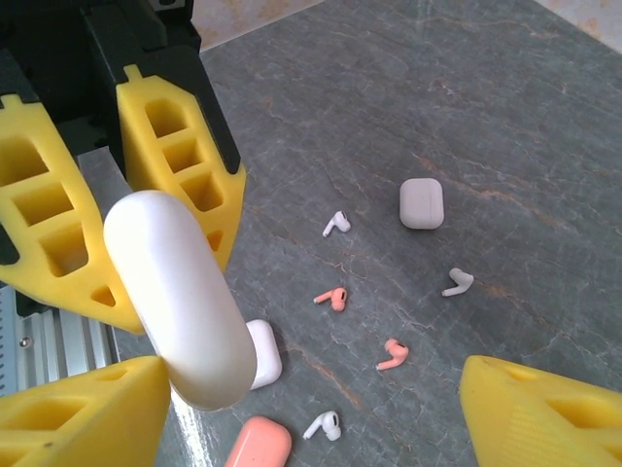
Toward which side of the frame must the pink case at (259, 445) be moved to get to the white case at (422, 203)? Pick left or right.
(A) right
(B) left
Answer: A
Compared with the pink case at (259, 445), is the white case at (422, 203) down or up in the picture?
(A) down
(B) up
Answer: B
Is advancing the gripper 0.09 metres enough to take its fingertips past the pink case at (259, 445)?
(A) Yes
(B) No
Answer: B
